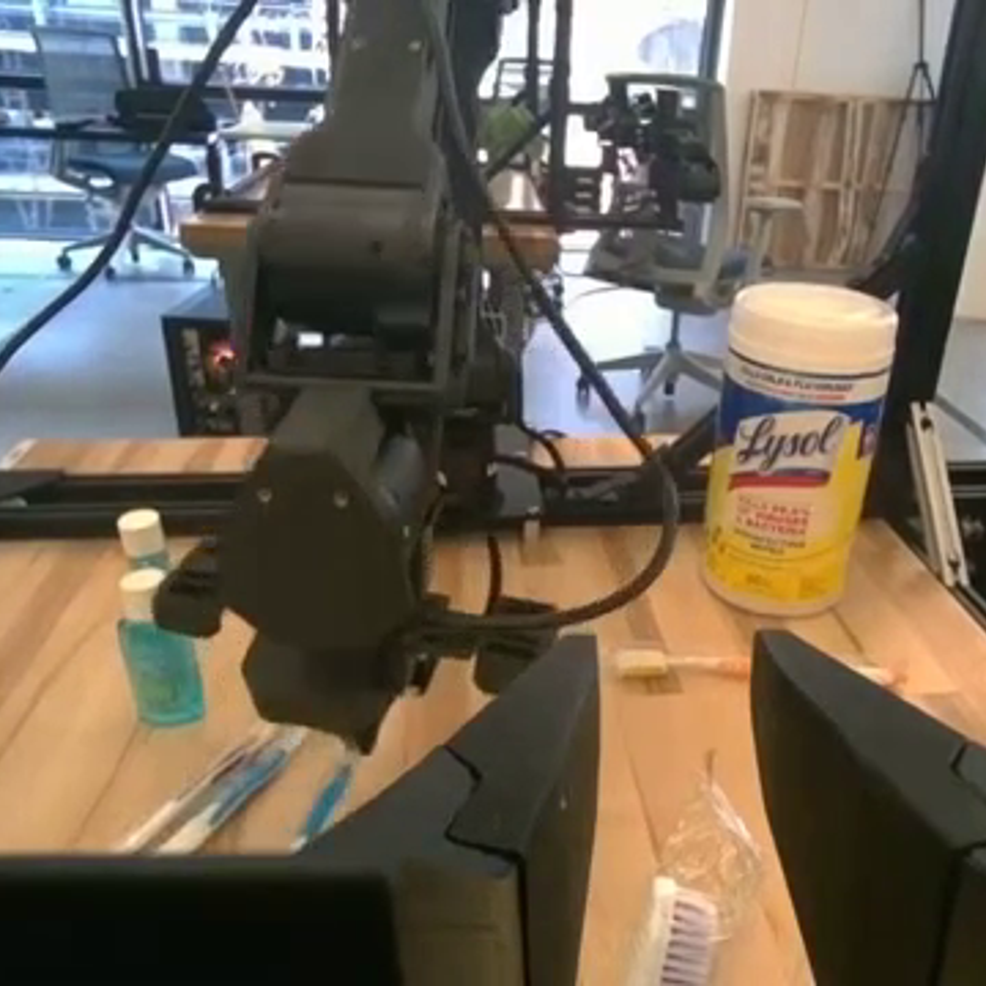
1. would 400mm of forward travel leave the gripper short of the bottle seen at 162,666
No
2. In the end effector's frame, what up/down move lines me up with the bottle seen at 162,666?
Down by 192mm
